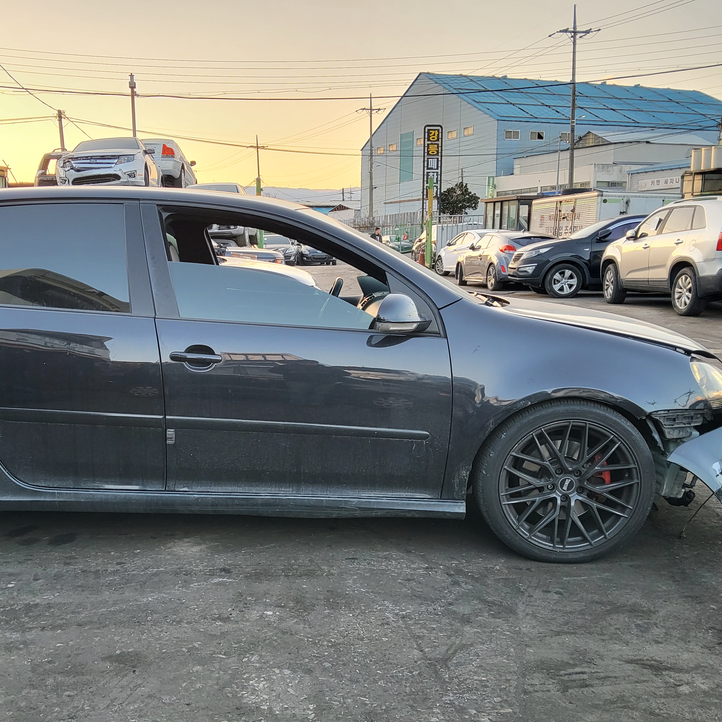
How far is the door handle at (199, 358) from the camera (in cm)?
298.1
